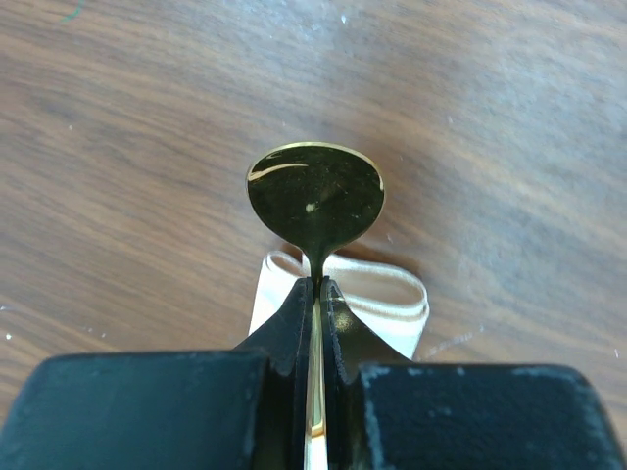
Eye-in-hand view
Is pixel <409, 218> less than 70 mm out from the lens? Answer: no
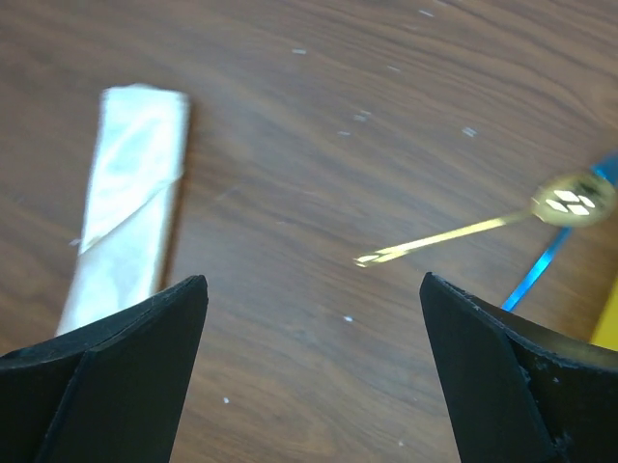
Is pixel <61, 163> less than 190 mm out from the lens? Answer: no
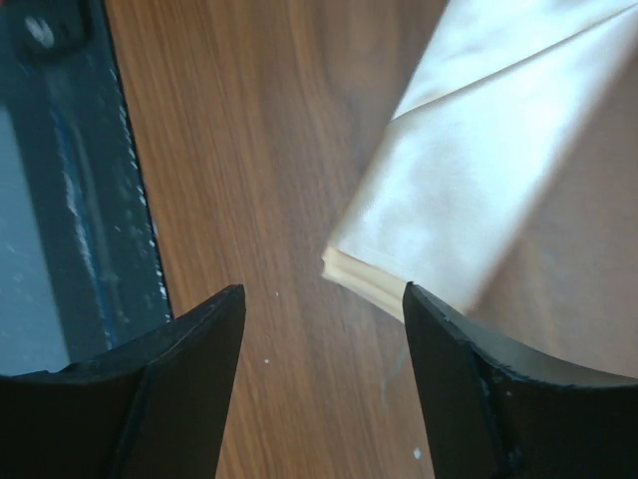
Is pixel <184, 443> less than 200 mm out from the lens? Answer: yes
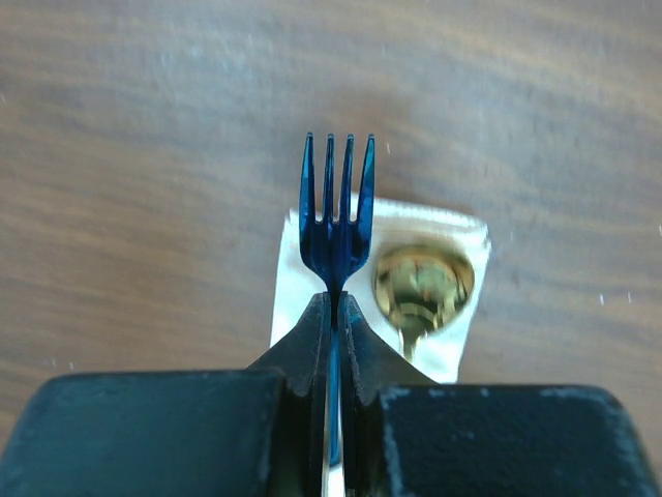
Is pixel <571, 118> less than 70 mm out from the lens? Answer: no
